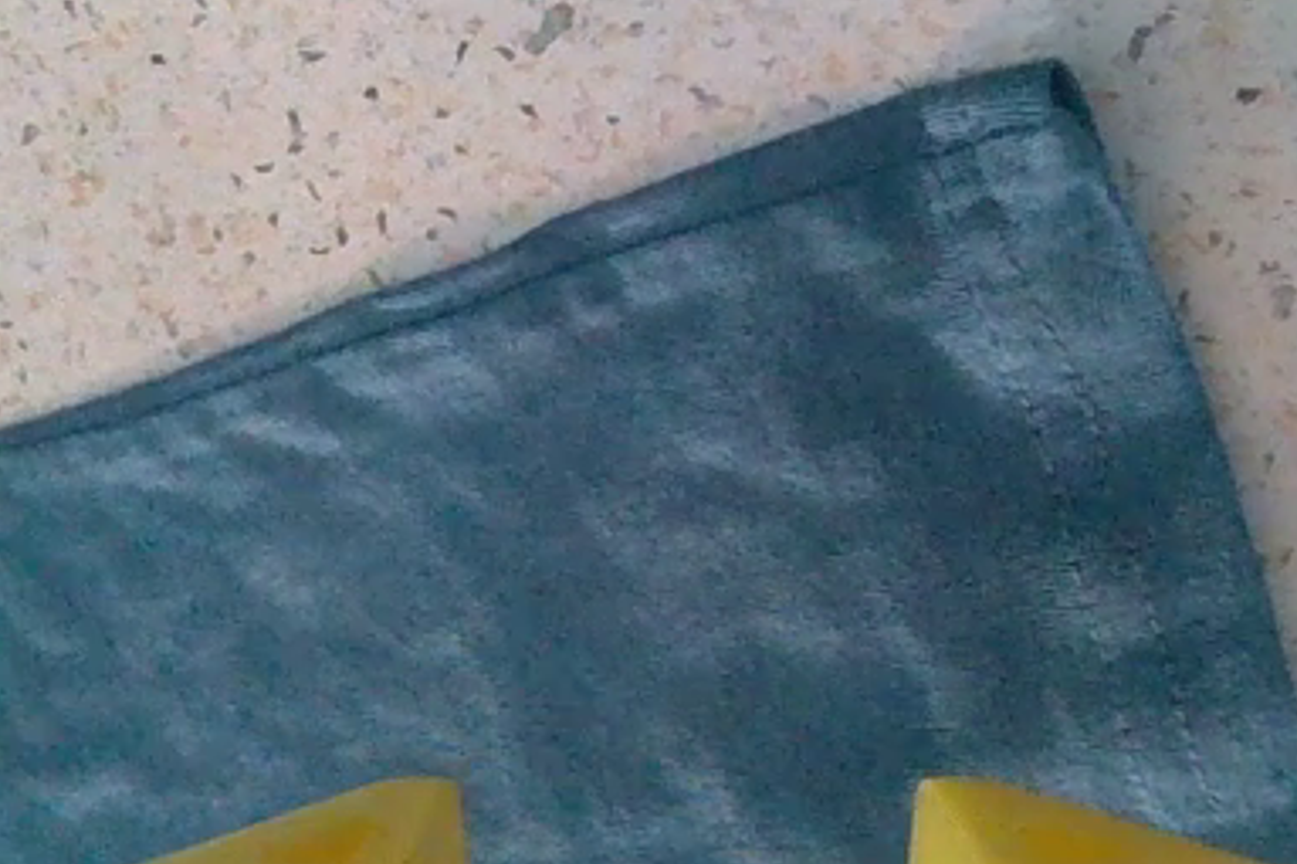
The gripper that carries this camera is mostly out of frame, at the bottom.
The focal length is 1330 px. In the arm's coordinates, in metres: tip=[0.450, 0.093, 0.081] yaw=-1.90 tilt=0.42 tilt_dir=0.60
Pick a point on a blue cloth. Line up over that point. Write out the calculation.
Blue cloth: at (783, 489)
Going straight down, the gripper lands at: (878, 531)
Error right in the picture ≈ -0.011 m
Error up in the picture ≈ 0.005 m
Picture right, in the arm's axes = (cos(yaw), sin(yaw)) = (cos(-1.90), sin(-1.90)) = (-0.323, -0.946)
Picture up, in the arm's axes = (-sin(yaw), cos(yaw)) = (0.946, -0.323)
Move = error right × picture right + error up × picture up = -0.011 × (-0.323, -0.946) + 0.005 × (0.946, -0.323) = (0.008, 0.009) m
Target = tip + move = (0.450, 0.093) + (0.008, 0.009) = (0.458, 0.102) m
Length of the move = √(0.008² + 0.009²) = 0.012 m
Lined up before the move (within 0.02 m)? 0.012 < 0.02, so yes
